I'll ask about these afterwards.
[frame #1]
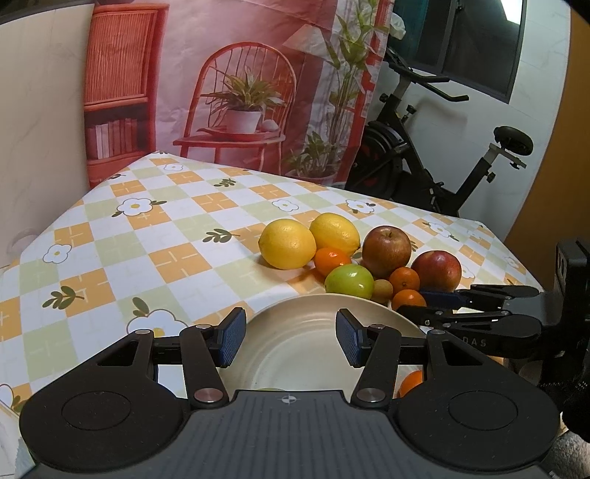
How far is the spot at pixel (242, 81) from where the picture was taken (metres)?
0.779
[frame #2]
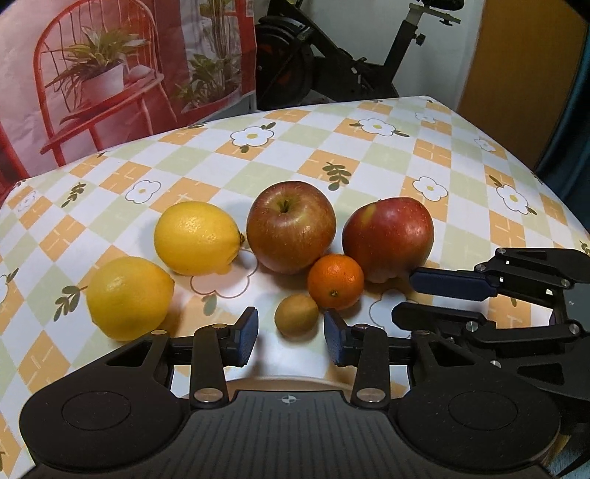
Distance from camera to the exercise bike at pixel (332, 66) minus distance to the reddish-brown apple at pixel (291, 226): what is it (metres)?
0.823
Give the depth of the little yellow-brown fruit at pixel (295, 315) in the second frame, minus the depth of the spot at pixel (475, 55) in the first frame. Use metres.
-0.881
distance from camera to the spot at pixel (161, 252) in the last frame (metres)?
0.177
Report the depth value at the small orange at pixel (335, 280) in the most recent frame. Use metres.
0.169
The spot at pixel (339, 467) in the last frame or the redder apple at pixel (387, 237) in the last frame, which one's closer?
spot at pixel (339, 467) in the last frame
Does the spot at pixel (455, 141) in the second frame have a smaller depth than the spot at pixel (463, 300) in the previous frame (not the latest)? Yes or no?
No
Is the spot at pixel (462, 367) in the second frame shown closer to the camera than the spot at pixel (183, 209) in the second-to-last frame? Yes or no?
Yes
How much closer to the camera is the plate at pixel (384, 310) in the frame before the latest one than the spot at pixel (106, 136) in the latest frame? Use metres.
0.378
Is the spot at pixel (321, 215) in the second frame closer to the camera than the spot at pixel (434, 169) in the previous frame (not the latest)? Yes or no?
Yes
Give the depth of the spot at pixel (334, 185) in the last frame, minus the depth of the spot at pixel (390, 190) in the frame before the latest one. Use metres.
-1.132
